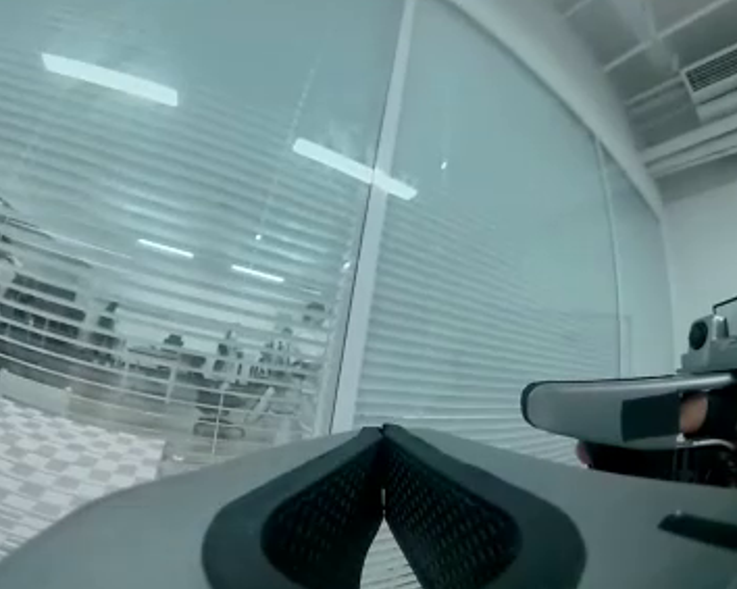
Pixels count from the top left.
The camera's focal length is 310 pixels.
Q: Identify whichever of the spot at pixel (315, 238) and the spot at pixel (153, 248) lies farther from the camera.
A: the spot at pixel (315, 238)
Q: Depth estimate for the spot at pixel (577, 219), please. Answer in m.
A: 0.927 m
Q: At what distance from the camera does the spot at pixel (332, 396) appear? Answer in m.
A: 0.468 m
